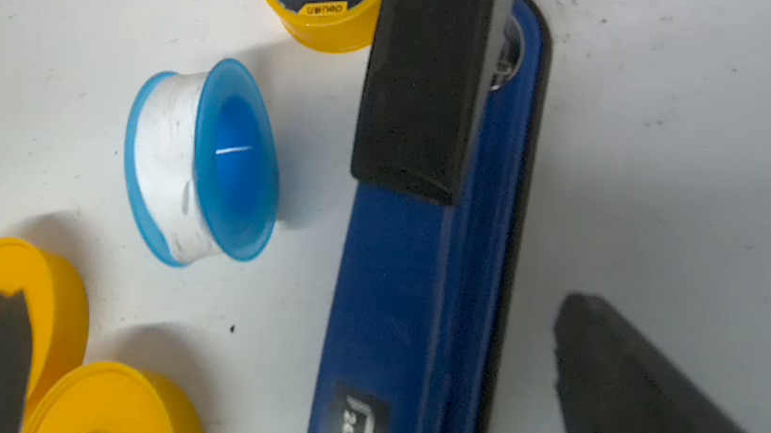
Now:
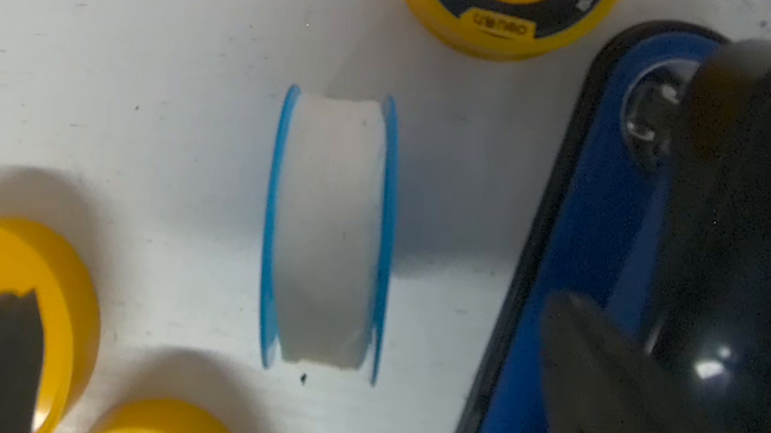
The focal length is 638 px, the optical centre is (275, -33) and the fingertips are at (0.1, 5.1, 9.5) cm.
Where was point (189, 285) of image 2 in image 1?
[150, 275]
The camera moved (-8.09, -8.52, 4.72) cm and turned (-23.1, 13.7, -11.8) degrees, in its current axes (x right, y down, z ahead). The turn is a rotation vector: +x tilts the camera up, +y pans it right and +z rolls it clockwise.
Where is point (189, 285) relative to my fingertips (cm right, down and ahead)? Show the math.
In image 1: (150, 275)
Lens distortion: small
Corrected for the turn = (150, 275) rotated by (23.1, -13.7, 11.8) degrees = (-35, -36)
Disparity in y = -36 - 285 = -321 px
Pixels from centre = -36 - (-33) = -3 px
Depth = (focal length * move down - pixels from centre * move ahead) / disparity = (638 * (-8.52) - (-3) * 4.72) / (-321) = (-5435.76 - (-14.16)) / (-321) = -5421.6 / (-321) = 16.9 cm
Right of the camera ~ -2.3 cm
Down from the camera ~ 7.9 cm
Offset = (right, down, depth) - fingertips = (-2.3, 7.9, 16.9) - (0.1, 5.1, 9.5) = (-2.4, 2.8, 7.4) cm
If I closed now, would that point be between the fingertips? no
